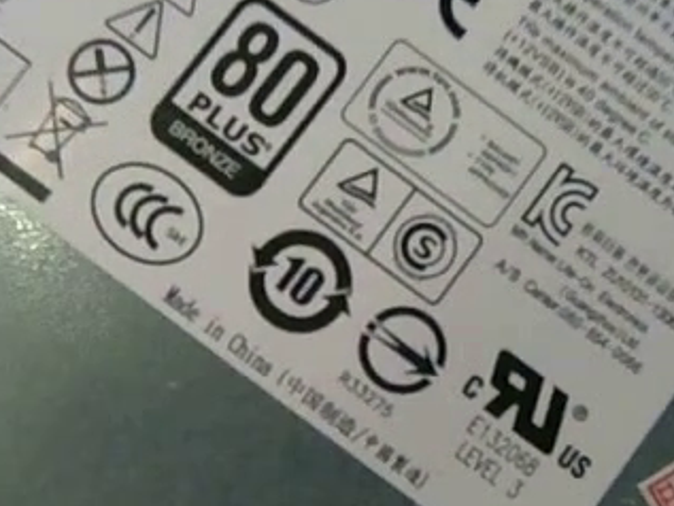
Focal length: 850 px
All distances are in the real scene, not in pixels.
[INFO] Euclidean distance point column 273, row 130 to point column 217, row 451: 0.02m.
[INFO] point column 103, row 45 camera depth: 0.06m.
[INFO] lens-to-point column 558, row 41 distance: 0.06m.
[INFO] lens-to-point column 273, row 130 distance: 0.06m.
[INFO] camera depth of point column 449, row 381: 0.06m.
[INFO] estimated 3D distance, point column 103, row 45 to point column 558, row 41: 0.03m.
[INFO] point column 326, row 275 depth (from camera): 0.06m.
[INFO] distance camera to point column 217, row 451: 0.05m.
